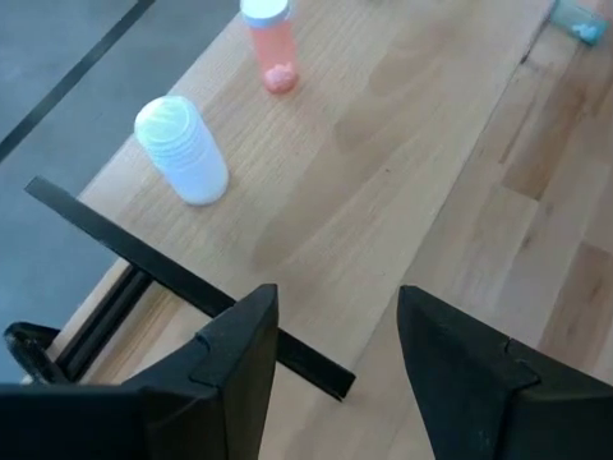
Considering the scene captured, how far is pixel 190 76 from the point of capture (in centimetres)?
28.8

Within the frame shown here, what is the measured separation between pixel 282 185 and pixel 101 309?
0.755 ft

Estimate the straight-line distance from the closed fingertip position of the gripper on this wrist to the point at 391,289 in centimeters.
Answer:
10.9

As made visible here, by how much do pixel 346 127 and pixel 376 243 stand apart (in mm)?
79

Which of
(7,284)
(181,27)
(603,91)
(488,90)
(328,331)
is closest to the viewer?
(328,331)

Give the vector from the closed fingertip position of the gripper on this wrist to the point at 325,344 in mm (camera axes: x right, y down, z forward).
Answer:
(-1, 37, 97)

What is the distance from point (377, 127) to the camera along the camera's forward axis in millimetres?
254

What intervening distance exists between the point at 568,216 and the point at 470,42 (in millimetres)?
198

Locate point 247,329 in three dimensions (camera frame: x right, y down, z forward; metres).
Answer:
(-0.011, 0.019, 0.077)

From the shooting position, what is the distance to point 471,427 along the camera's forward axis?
7.1cm

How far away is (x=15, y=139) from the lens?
5.048 ft

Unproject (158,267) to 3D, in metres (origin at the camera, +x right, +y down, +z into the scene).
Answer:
(-0.082, 0.021, 0.229)

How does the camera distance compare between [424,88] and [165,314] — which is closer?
[424,88]

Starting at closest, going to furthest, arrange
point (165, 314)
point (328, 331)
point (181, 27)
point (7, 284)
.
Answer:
point (328, 331) → point (165, 314) → point (7, 284) → point (181, 27)

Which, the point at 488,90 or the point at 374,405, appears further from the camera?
the point at 374,405

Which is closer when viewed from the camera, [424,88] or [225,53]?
[424,88]

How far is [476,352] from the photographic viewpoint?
7.0 centimetres

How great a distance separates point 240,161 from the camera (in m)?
0.254

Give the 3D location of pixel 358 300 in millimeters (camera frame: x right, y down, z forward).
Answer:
(26, 36, 212)

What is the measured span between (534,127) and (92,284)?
1.286 metres

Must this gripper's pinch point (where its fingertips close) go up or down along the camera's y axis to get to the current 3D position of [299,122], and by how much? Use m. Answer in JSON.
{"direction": "up", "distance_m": 0.088}

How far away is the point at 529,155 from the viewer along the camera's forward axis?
15.75 inches

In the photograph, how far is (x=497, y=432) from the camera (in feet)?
0.209

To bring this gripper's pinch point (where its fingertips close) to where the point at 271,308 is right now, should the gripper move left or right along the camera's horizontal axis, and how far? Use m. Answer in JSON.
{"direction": "left", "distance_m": 0.018}

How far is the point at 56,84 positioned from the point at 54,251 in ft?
2.378

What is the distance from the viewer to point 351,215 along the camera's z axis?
232mm

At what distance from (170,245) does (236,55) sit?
0.145 meters
